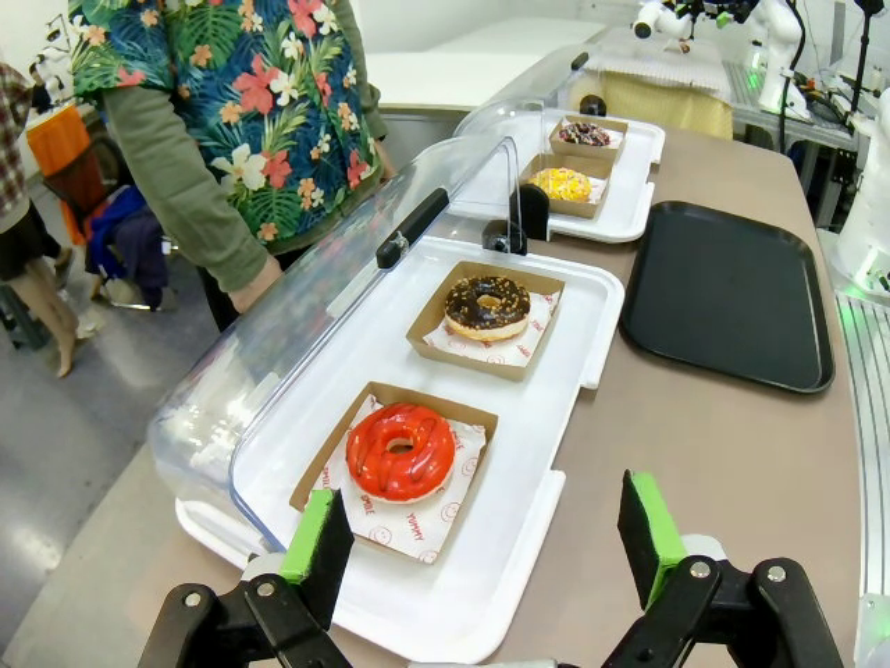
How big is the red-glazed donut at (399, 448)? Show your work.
Physical span ~ 9.3 cm
Edges: (346, 452), (454, 452)
Apparent span = 454 - 346 = 108 px
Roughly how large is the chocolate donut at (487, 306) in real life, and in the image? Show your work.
Physical span ~ 9.1 cm
Edges: (445, 308), (529, 308)
Apparent span = 529 - 445 = 84 px
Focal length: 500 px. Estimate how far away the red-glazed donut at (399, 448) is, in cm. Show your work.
Depth = focal length * physical span / apparent span = 500 * 9.3 / 108 = 43.1 cm
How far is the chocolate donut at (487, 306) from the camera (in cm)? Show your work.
Depth = focal length * physical span / apparent span = 500 * 9.1 / 84 = 54.2 cm
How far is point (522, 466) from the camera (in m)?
0.429
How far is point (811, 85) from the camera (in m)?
1.366
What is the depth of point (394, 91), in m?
1.267
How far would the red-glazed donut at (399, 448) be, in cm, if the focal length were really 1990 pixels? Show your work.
Depth = focal length * physical span / apparent span = 1990 * 9.3 / 108 = 171.4 cm
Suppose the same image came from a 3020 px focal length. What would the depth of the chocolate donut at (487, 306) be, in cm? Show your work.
Depth = focal length * physical span / apparent span = 3020 * 9.1 / 84 = 327.2 cm
